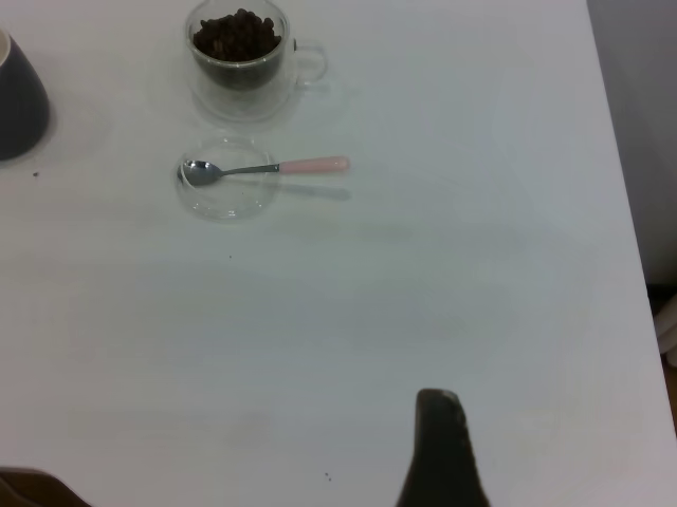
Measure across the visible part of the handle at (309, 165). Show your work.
True span ≈ 6.0 cm
Edges: (279, 168), (349, 163)
Span in the image = √((349 - 279)² + (168 - 163)²) = 70 px
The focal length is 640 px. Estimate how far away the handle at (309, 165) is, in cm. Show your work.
Distance = focal length · true span / span in the image = 640 · 6.0 / 70 = 54.9 cm
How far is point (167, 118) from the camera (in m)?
0.57
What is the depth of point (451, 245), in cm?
52.5
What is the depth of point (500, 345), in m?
0.48
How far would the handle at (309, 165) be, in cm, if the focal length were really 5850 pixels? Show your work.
Distance = focal length · true span / span in the image = 5850 · 6.0 / 70 = 501.4 cm
